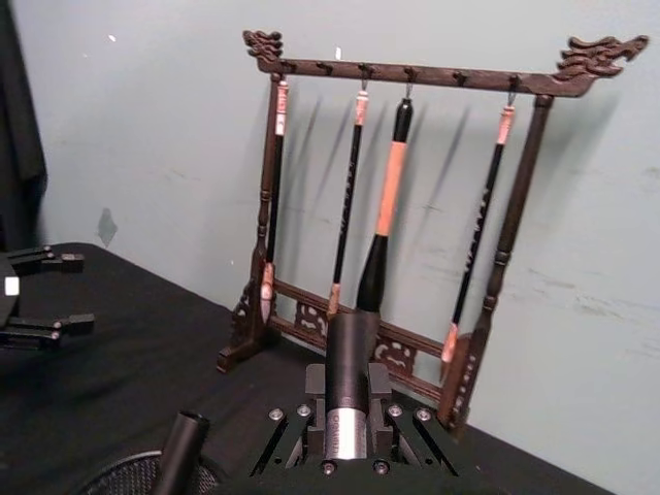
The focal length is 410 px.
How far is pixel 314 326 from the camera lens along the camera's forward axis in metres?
0.45

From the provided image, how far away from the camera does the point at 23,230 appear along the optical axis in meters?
0.89

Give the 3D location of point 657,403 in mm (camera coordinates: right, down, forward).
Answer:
(271, 128, 331)

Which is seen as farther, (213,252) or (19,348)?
(213,252)

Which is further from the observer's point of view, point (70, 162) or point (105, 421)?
point (70, 162)

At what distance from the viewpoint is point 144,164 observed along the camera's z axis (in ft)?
2.16

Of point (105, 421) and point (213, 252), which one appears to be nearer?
point (105, 421)

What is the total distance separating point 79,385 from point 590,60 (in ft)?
1.74

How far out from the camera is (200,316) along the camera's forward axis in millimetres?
578

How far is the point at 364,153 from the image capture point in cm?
43.3

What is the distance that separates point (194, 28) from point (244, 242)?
294 mm

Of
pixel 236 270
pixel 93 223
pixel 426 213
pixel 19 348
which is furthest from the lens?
pixel 93 223

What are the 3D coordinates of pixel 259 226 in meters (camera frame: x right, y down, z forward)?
(-0.075, -0.024, 0.448)

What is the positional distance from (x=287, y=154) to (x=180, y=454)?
355 mm

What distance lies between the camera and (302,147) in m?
0.48

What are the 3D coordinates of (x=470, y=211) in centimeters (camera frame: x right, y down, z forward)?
(13.6, -3.4, 38.4)

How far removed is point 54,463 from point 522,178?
1.428ft

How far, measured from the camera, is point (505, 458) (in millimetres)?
387

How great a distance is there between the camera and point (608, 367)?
0.35 meters

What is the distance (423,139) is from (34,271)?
1.249ft

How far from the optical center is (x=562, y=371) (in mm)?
366

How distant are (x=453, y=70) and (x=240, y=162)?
1.032ft

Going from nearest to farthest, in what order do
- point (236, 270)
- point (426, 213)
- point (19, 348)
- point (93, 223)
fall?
point (19, 348)
point (426, 213)
point (236, 270)
point (93, 223)
